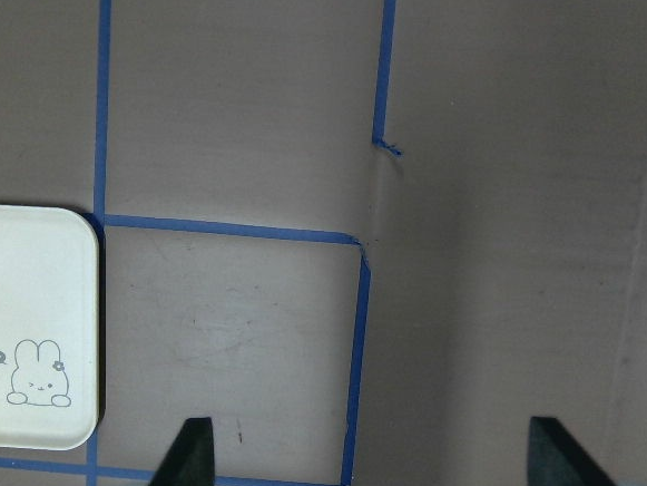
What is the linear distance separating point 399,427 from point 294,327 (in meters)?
0.136

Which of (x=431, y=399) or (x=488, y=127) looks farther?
(x=431, y=399)

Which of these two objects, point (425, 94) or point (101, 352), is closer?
point (425, 94)

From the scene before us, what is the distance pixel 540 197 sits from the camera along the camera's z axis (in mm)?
450

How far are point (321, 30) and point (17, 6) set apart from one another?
0.850 ft

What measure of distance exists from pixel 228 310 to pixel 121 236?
4.53 inches

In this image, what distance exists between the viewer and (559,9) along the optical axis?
1.413ft

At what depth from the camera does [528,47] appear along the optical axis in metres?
0.435

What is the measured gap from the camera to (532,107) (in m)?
0.441

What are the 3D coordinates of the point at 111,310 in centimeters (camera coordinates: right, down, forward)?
(-19.2, 6.1, 47.3)

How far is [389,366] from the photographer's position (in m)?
0.472

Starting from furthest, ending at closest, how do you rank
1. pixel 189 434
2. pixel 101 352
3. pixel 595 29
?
pixel 101 352 → pixel 595 29 → pixel 189 434

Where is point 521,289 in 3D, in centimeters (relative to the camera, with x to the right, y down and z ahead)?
(17.8, 4.2, 46.0)

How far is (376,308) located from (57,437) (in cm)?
32.2

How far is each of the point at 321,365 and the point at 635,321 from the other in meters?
0.288

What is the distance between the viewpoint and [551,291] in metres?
0.460

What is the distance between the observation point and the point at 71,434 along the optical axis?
0.487 meters

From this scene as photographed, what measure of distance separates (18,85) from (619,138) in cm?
52.3

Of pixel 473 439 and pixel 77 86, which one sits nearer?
pixel 77 86

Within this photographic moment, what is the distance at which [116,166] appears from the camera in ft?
1.499

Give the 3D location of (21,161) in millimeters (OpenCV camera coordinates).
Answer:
(-265, -72, 458)

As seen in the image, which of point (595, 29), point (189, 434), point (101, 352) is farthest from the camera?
point (101, 352)

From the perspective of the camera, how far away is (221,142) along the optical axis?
0.452m
